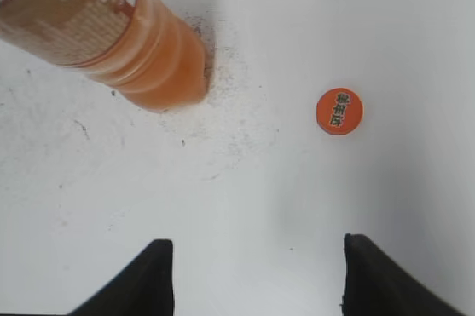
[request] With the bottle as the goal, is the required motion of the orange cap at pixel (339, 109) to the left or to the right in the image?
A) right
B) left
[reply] B
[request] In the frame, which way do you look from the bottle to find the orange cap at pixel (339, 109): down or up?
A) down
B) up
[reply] A
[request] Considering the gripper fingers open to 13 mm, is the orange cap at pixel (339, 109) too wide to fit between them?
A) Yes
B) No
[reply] A
